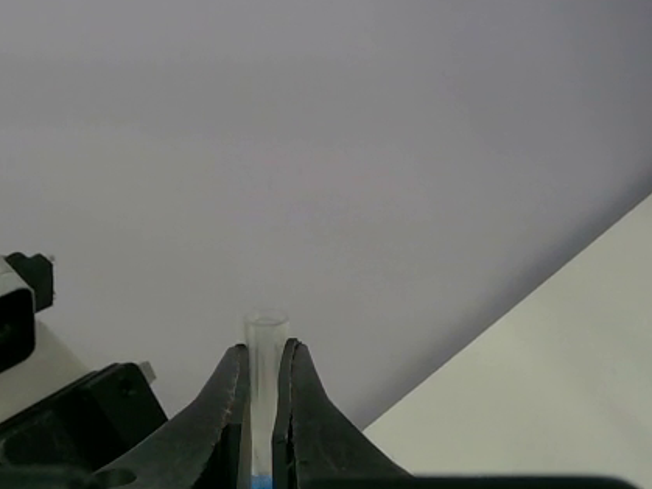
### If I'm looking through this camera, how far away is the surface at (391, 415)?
About 69.0 cm.

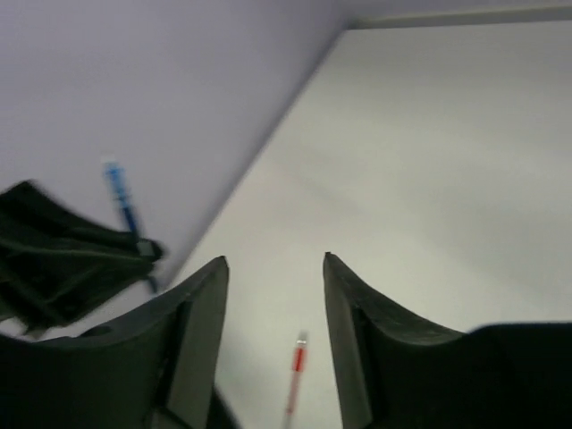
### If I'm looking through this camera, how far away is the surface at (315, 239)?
About 55.2 cm.

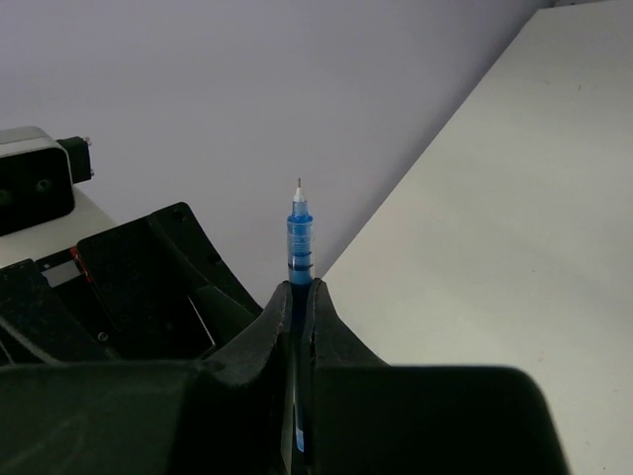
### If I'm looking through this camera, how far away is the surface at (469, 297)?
About 44.4 cm.

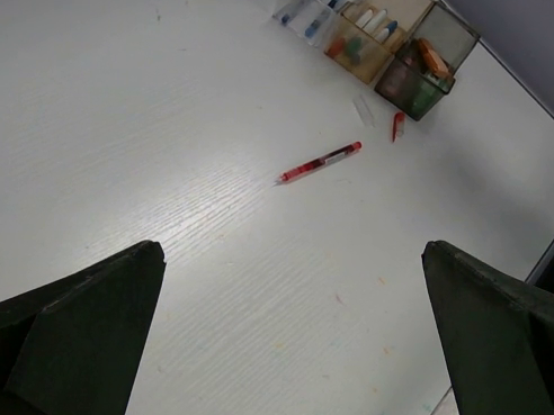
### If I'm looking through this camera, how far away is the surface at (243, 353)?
About 37.3 cm.

